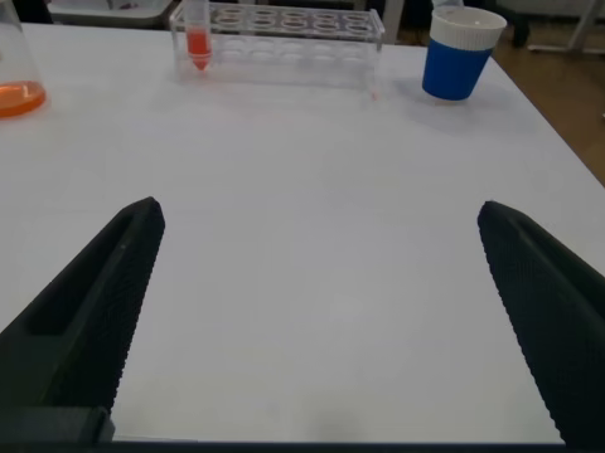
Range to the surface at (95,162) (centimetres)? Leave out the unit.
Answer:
36.8
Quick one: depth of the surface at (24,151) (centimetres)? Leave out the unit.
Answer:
37.3
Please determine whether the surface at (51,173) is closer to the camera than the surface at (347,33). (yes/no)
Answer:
yes
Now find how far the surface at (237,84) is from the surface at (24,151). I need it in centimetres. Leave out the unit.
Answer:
24.3
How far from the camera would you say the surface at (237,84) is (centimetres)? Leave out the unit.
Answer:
49.9
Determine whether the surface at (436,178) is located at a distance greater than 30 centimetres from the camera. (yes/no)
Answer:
yes
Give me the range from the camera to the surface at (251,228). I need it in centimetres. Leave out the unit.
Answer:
32.1
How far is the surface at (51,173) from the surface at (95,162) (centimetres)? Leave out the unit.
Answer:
3.7
